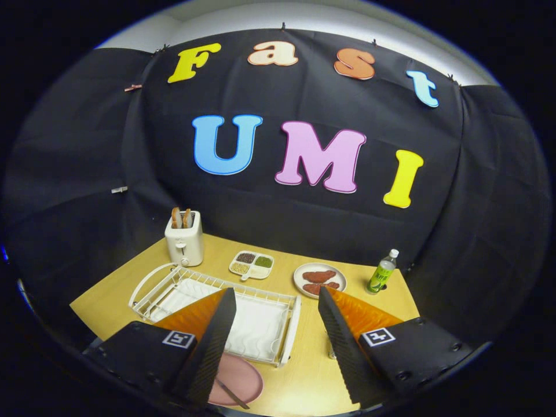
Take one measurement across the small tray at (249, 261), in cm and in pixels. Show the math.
Real size: about 16.4 cm
Opposite edges: (229, 265), (273, 265)
Size in pixels = 273 - 229 = 44 px
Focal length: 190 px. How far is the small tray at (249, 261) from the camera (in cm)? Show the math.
Depth = focal length * real size / size in pixels = 190 * 16.4 / 44 = 70.8 cm
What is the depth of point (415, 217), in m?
0.786
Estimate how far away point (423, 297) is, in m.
0.760
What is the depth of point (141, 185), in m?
0.834
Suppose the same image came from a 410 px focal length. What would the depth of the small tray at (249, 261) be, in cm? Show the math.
Depth = focal length * real size / size in pixels = 410 * 16.4 / 44 = 152.8 cm
